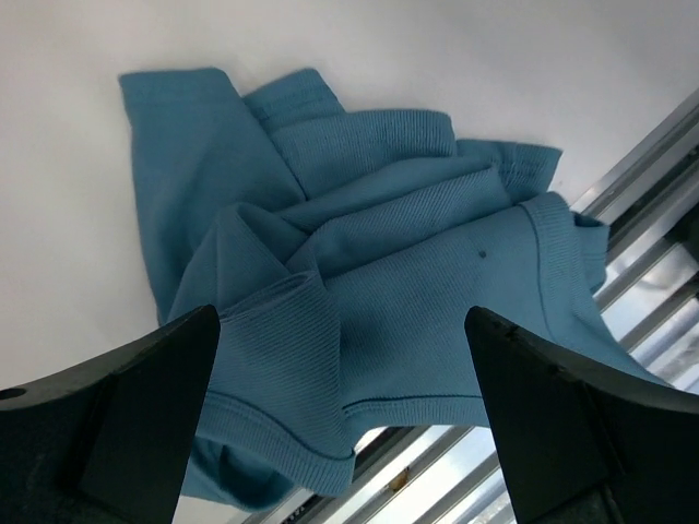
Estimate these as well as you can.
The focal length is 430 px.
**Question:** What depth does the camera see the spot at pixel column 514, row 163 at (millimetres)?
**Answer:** 222 millimetres from the camera.

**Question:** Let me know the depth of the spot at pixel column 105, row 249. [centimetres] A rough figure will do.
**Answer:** About 24 centimetres from the camera.

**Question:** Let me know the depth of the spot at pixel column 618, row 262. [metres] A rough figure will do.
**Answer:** Looks like 0.24 metres.

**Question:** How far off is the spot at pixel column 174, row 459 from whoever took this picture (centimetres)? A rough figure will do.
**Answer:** It's roughly 11 centimetres from the lens.

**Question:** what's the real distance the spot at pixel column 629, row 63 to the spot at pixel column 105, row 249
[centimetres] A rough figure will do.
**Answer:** I get 31 centimetres.

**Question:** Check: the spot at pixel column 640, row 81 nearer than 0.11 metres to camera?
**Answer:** No.

